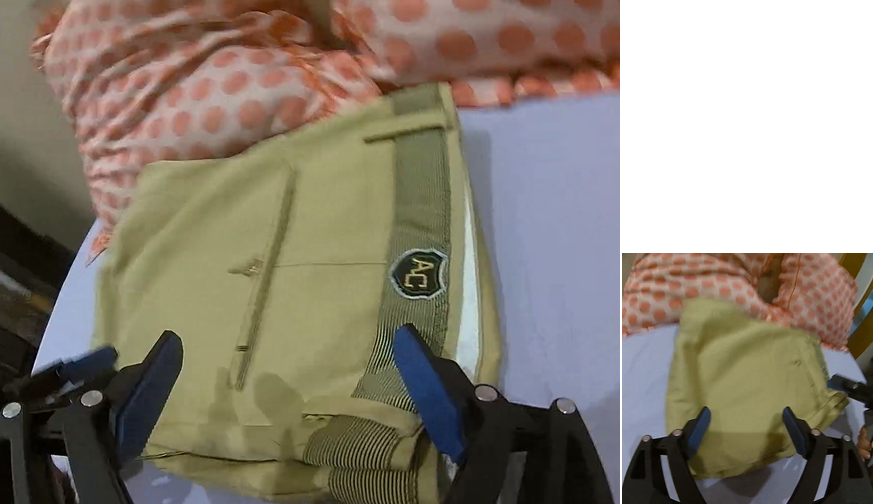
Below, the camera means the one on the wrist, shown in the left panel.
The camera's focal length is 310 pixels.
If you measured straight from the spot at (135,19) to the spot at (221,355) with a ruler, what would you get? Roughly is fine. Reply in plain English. I get 0.38 meters.
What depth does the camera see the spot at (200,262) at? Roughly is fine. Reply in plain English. Somewhere near 0.21 meters.
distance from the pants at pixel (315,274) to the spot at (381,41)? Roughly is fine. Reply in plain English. 0.18 meters
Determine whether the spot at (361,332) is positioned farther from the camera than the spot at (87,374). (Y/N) N
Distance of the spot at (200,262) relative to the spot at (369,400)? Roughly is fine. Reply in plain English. About 0.16 meters, straight-line.
